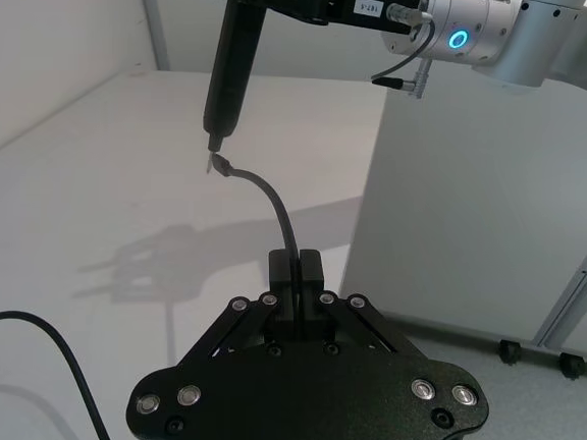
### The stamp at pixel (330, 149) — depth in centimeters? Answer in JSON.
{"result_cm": null}

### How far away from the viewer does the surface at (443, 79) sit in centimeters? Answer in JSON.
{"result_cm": 77.7}

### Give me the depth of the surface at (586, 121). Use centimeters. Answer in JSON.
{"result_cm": 75.3}

